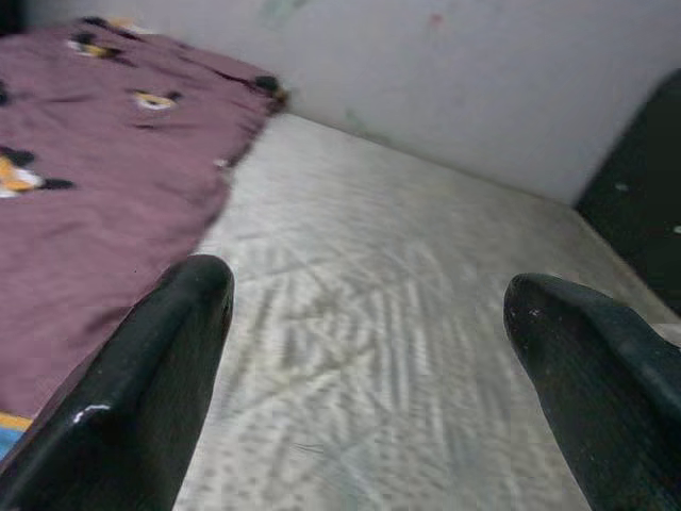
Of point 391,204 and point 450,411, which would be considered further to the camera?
point 391,204

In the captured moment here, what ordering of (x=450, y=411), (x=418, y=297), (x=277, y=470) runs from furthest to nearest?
1. (x=418, y=297)
2. (x=450, y=411)
3. (x=277, y=470)

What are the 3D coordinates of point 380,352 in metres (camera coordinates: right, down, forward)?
(0.053, 0.136, 0.618)

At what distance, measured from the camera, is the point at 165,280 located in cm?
8.3

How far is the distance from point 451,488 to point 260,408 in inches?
9.03

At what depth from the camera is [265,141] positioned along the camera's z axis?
3.655 feet

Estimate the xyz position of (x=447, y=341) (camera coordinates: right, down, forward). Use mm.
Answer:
(165, 133, 687)

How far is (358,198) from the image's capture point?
39.85 inches

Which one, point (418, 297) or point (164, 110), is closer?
point (418, 297)

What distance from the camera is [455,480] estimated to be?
48.7 cm

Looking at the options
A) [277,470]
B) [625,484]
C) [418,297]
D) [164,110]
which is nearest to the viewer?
[625,484]

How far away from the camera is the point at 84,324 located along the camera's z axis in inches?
18.16

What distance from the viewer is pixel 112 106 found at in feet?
3.021

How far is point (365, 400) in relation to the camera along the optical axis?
539 mm

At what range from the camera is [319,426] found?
0.489 meters

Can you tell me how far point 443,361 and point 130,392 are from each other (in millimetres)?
630

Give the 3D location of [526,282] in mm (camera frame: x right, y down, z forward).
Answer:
(40, 6, 95)

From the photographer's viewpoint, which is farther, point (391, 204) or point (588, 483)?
point (391, 204)

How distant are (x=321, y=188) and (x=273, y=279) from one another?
0.374 m

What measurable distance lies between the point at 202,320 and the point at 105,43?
1355 millimetres

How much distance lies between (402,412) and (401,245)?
41.8 cm

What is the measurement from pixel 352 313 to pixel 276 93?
0.827 m

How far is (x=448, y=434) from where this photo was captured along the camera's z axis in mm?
536
